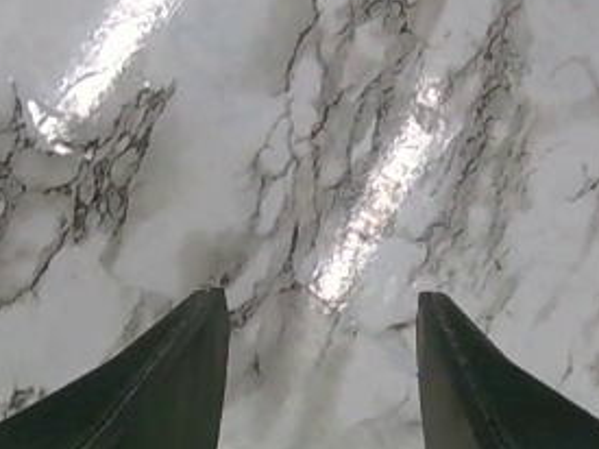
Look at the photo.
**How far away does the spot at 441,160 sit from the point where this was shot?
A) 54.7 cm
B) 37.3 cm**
B) 37.3 cm

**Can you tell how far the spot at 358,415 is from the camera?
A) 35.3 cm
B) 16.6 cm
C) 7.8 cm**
A) 35.3 cm

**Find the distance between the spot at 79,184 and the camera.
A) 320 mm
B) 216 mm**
A) 320 mm

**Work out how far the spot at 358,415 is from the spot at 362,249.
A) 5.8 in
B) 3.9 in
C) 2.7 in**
C) 2.7 in

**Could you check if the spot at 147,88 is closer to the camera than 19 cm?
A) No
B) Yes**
A) No

